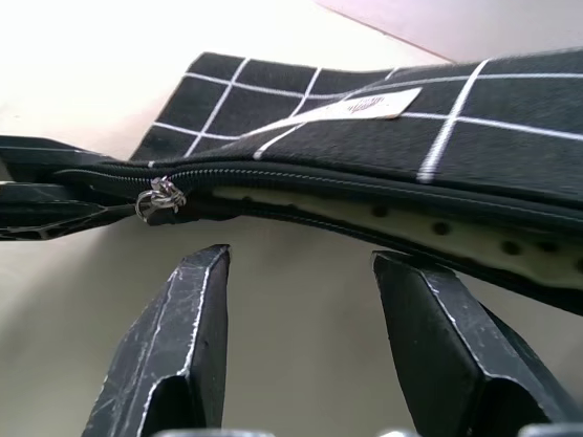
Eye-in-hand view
Guess how far the spot at pixel (108, 231) is from the lens. In millimeters, please. Tell me briefly. 192 millimeters from the camera.
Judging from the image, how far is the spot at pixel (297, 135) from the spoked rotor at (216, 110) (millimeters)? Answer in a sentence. I don't see the spoked rotor anywhere in the frame.
Compare the depth of the metal slider and the spot at pixel (418, 154); which is closer to the camera? Tell me briefly. The spot at pixel (418, 154), by the look of it.
Find a small white label. Give the pixel, then the depth in millimeters. (378, 104), 107 millimeters
the depth at the spot at pixel (466, 258) (millimeters)? Tell me briefly. Around 83 millimeters.
